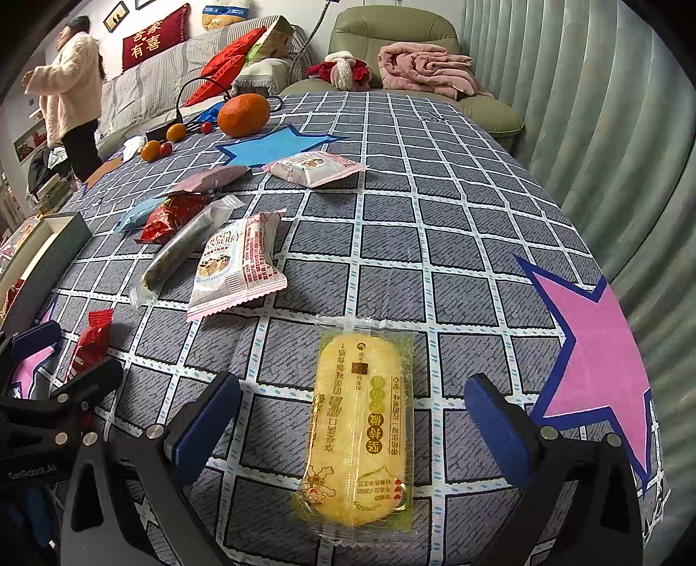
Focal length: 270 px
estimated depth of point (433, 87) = 0.863 metres.
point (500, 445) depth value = 0.068 metres.
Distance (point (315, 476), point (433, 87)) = 1.302 metres.
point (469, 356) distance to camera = 0.118 metres.
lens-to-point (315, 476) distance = 0.074 metres.
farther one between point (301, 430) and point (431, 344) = Point (431, 344).
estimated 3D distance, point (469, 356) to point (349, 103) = 0.463 metres.
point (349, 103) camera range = 0.388 metres.
